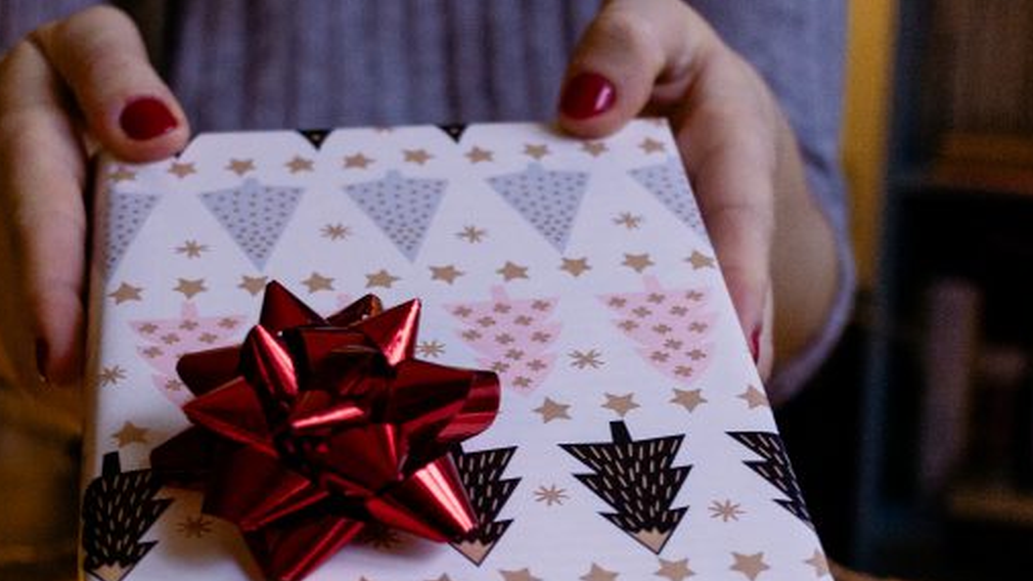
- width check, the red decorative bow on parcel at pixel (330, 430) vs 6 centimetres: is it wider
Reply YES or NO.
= YES
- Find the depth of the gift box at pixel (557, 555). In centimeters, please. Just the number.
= 79.2
